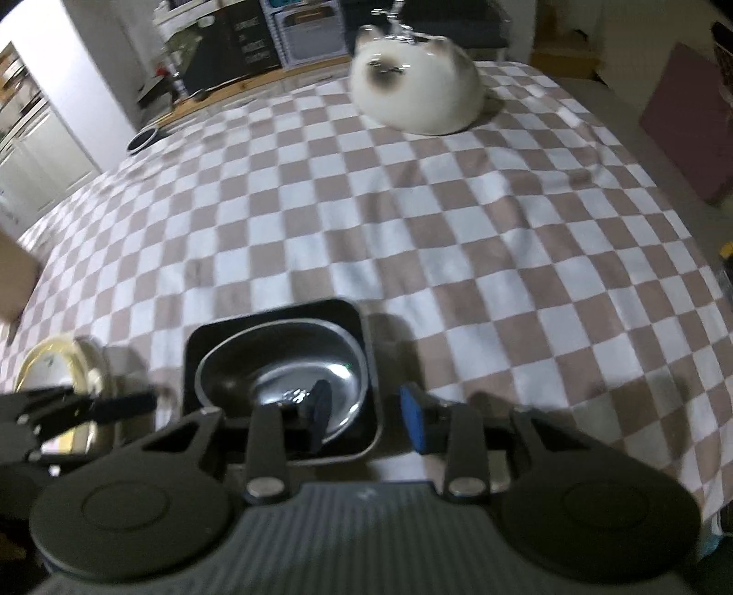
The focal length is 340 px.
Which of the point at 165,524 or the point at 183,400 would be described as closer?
the point at 165,524

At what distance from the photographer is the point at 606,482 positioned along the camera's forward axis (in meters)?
0.048

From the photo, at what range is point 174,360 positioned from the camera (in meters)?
0.278

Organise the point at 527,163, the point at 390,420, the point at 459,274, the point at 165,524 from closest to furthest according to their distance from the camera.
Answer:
the point at 165,524
the point at 390,420
the point at 459,274
the point at 527,163

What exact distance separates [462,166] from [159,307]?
0.354 metres

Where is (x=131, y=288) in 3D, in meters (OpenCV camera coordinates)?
(-0.276, -0.026, 0.329)

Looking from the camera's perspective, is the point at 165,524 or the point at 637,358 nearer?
the point at 165,524

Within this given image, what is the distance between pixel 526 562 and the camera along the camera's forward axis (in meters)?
0.035

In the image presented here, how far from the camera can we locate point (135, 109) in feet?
5.028

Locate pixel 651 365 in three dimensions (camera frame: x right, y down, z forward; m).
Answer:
(0.243, 0.047, 0.214)

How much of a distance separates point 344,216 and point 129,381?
0.274 metres

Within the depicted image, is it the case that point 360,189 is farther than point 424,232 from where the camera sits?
Yes

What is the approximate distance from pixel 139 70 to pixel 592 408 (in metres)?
2.735

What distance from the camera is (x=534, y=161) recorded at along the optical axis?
0.326 m

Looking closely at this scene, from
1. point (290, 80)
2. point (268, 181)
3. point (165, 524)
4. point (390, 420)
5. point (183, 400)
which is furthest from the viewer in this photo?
point (290, 80)

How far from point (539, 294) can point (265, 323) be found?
0.216m

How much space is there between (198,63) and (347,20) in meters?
0.890

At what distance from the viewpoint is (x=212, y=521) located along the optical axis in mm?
43

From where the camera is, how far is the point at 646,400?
20.3cm

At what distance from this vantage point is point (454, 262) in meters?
0.282

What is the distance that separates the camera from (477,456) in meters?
0.065

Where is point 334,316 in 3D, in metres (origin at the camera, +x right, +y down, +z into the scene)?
(-0.021, 0.004, 0.221)

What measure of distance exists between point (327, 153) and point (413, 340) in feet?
0.835
